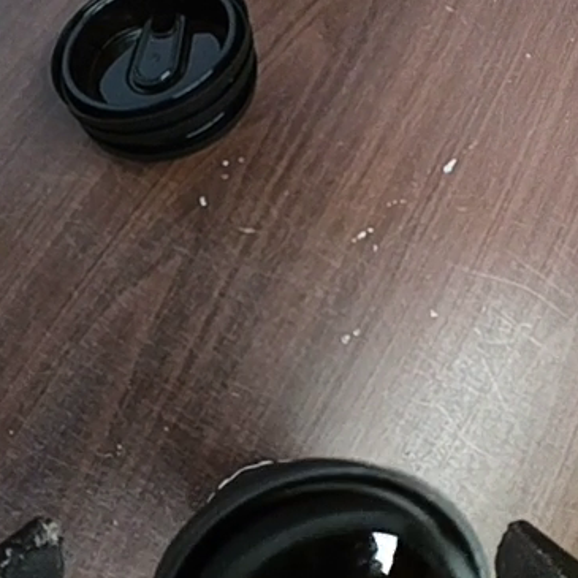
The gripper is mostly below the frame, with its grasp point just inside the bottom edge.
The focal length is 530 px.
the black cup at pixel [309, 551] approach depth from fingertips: 5 mm
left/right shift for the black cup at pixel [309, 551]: Right: 6 mm
